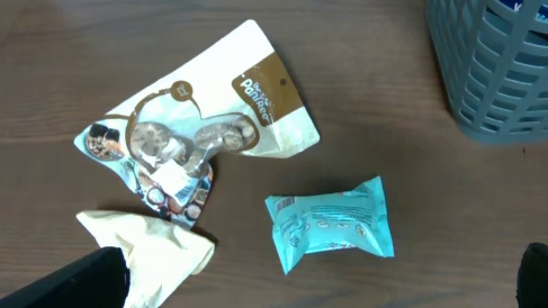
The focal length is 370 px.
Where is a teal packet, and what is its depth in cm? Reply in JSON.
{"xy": [333, 222], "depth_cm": 34.4}
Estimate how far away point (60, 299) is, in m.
0.071
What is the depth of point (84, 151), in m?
0.376
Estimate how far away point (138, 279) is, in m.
0.349
